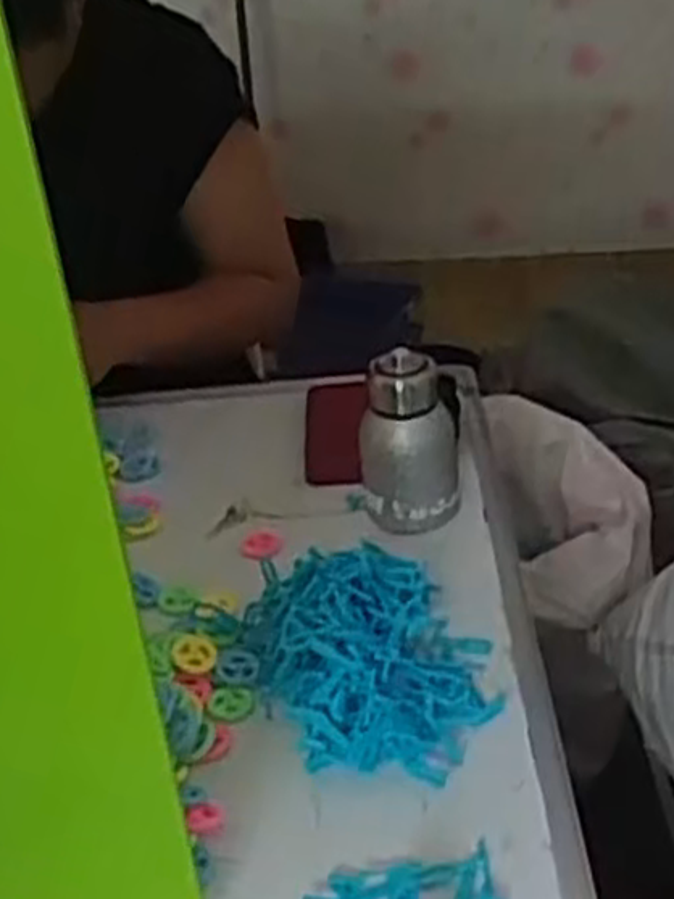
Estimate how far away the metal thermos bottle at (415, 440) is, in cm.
90.9
